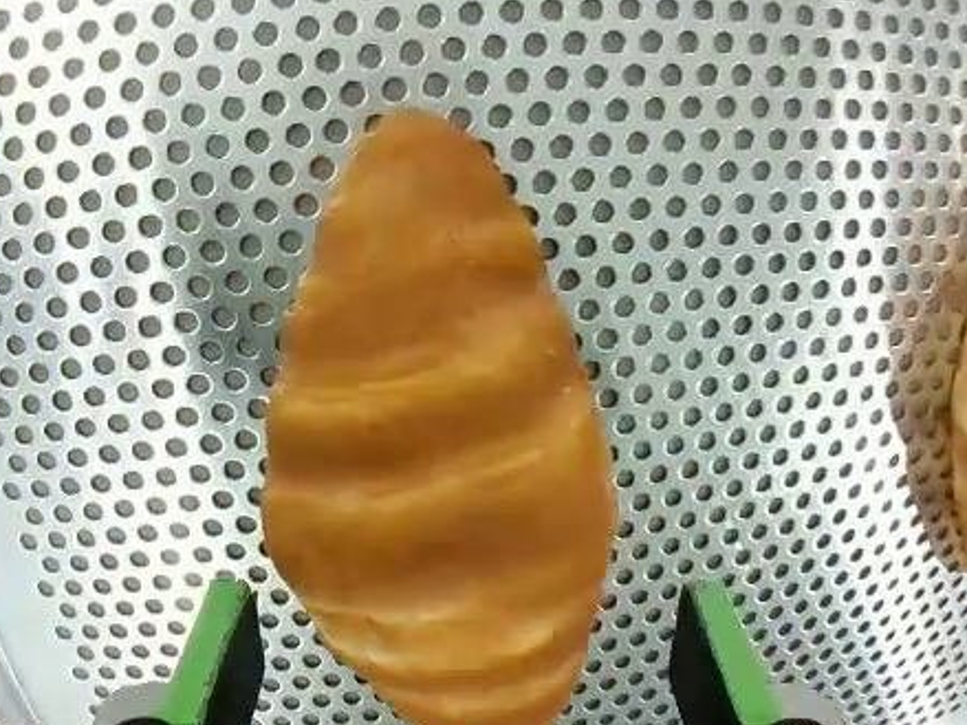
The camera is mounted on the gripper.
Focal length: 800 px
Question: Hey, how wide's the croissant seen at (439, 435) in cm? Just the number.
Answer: 6.3

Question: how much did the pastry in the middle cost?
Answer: can't tell from a photo

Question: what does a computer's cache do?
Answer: it keeps recently or often used data close by so it can be reached faster.

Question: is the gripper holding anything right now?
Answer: no, its fingers are open and empty

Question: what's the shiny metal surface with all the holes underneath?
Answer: the brown croissant

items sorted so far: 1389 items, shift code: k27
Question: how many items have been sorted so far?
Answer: 1389 items

